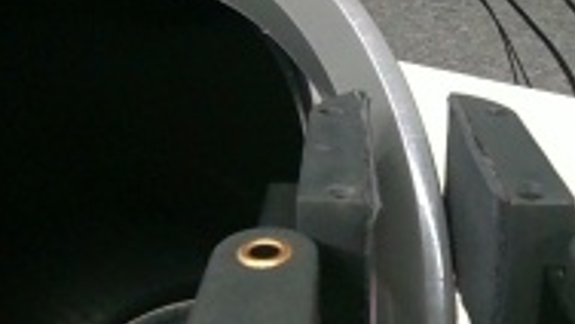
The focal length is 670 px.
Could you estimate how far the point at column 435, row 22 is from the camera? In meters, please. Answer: Roughly 1.382 m.
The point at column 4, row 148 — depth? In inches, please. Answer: Looks like 8.8 in.
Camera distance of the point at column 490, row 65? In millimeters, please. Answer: I'd say 1284 mm.
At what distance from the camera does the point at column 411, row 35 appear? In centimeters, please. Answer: 137.4 cm.
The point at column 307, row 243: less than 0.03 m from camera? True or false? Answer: False
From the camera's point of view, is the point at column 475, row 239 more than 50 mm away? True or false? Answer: True
